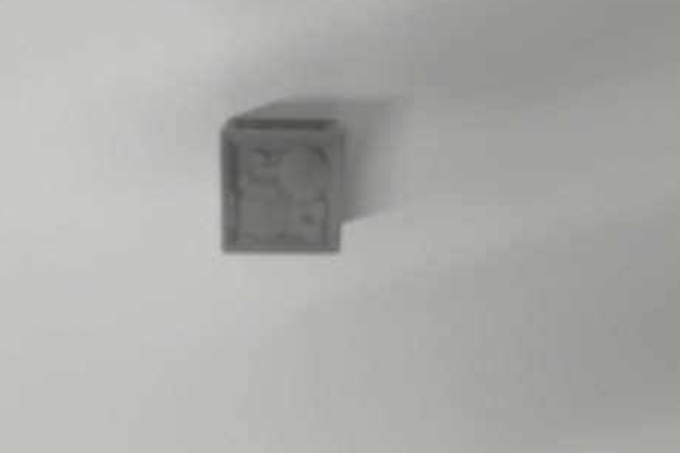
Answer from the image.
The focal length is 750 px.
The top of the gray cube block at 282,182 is 2.1 inches above the work surface.
